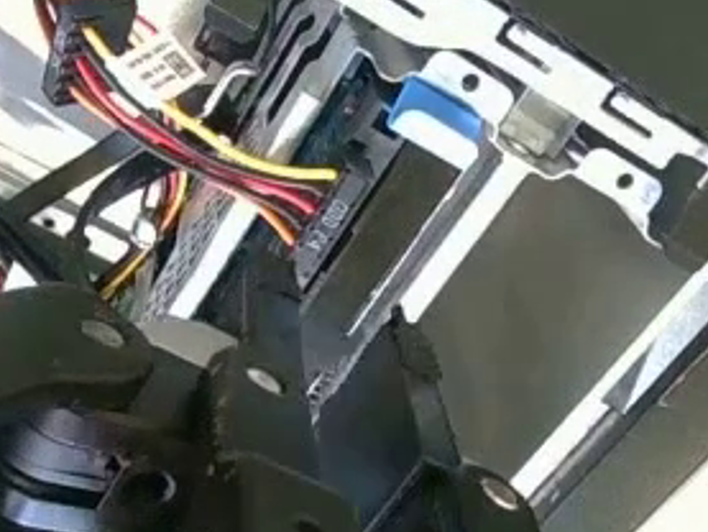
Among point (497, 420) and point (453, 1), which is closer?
point (453, 1)

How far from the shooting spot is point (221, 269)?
0.693ft

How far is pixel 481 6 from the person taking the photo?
0.171 meters

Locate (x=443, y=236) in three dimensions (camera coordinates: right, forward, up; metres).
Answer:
(0.017, 0.204, 0.005)

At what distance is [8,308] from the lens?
0.339 feet

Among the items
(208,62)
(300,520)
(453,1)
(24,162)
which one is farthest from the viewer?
(24,162)

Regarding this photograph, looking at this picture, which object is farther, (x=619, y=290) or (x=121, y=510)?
(x=619, y=290)

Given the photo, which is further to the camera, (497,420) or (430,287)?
(497,420)

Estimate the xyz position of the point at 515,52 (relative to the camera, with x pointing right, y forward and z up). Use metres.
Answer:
(0.026, 0.175, 0.034)

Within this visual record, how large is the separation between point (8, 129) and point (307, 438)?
0.880 ft

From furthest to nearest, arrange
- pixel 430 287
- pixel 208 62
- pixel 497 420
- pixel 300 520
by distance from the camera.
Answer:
pixel 208 62
pixel 497 420
pixel 430 287
pixel 300 520

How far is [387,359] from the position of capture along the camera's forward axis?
0.479 ft

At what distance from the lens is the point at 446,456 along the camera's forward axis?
12.5 centimetres

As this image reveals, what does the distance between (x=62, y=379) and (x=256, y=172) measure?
4.08 inches

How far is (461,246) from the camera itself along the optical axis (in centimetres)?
20.4

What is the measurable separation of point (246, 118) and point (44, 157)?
5.03 inches

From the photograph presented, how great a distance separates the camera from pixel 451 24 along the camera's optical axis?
172 millimetres

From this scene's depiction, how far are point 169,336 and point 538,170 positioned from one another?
100 millimetres

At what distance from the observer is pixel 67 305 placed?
0.110 metres

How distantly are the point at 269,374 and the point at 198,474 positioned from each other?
1.8 centimetres

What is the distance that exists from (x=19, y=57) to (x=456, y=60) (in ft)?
0.650

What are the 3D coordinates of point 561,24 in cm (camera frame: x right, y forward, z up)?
(3.2, 16.9, 3.7)

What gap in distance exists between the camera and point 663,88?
175mm
